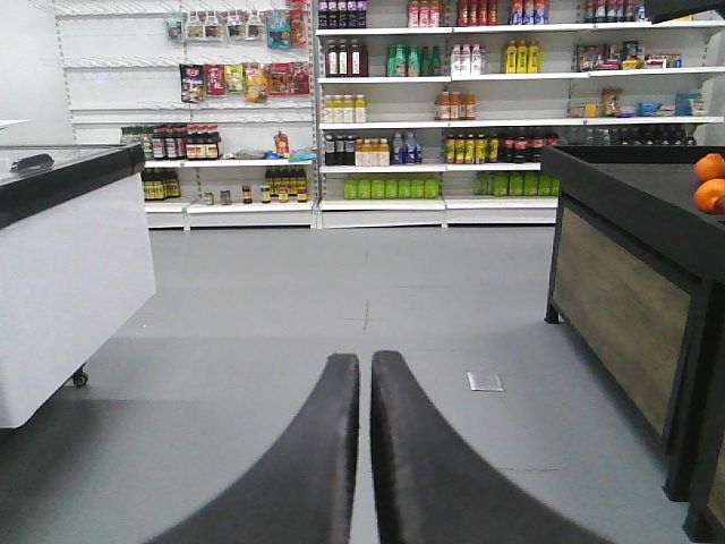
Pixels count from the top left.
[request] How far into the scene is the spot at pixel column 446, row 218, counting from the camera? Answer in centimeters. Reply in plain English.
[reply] From the lens, the spot at pixel column 446, row 218 is about 389.4 centimeters away.
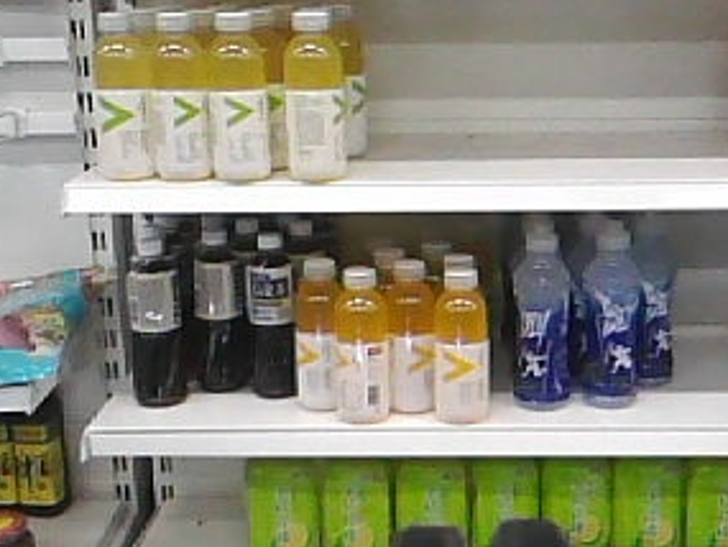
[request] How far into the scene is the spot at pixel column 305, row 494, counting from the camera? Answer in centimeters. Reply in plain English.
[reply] From the lens, the spot at pixel column 305, row 494 is about 167.1 centimeters away.
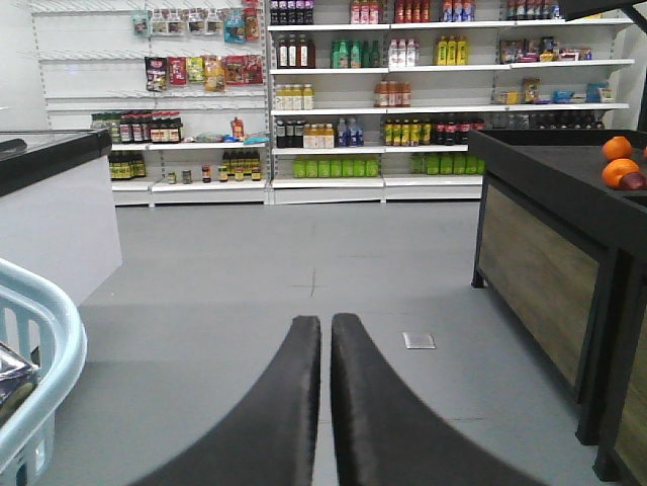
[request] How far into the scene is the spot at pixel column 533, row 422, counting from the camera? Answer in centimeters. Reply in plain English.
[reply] From the lens, the spot at pixel column 533, row 422 is about 150.5 centimeters away.
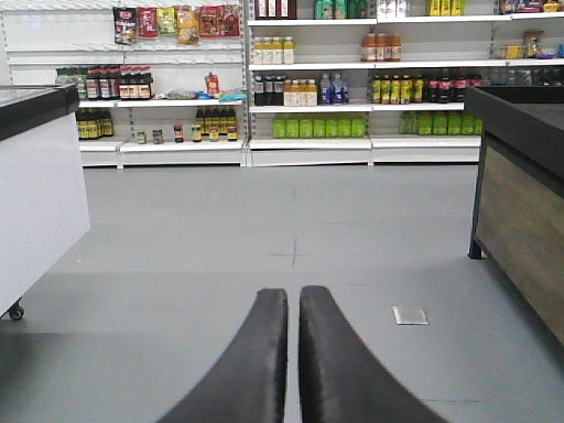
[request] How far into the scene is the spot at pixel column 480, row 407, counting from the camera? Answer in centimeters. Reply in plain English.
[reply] From the lens, the spot at pixel column 480, row 407 is about 151.3 centimeters away.
